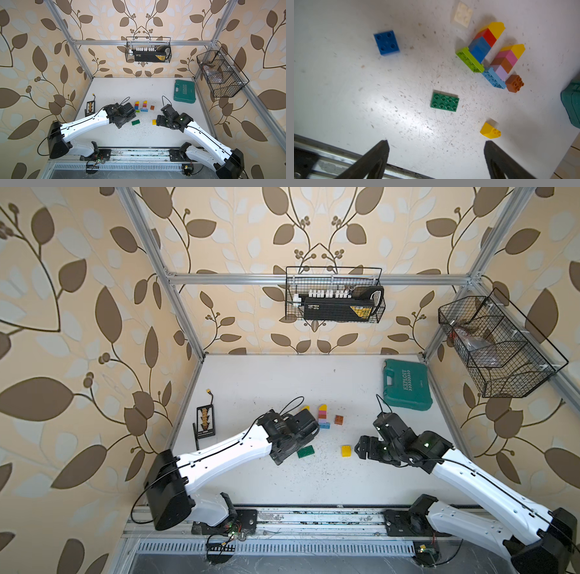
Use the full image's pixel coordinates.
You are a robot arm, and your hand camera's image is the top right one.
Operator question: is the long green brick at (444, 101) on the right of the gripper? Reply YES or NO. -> YES
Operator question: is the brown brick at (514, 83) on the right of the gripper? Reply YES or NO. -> YES
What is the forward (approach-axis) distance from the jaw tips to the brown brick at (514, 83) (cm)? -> Roughly 16.2 cm.
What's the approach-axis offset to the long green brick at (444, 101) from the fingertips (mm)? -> 124 mm more.
